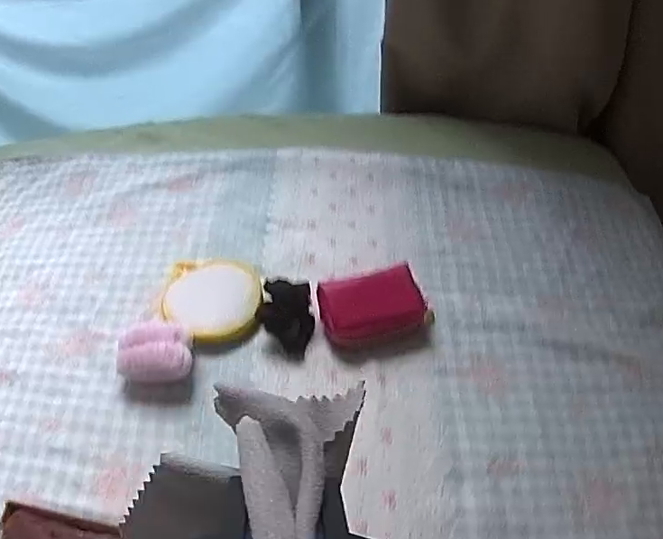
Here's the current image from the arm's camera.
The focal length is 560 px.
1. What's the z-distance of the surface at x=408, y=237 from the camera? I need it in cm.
Approx. 63.5 cm
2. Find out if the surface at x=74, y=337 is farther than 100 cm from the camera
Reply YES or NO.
NO
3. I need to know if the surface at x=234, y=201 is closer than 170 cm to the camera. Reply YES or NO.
YES
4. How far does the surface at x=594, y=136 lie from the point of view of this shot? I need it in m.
Approx. 0.838 m
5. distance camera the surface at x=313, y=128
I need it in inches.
Approx. 31.5 in
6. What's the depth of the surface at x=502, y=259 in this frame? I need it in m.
Approx. 0.611 m
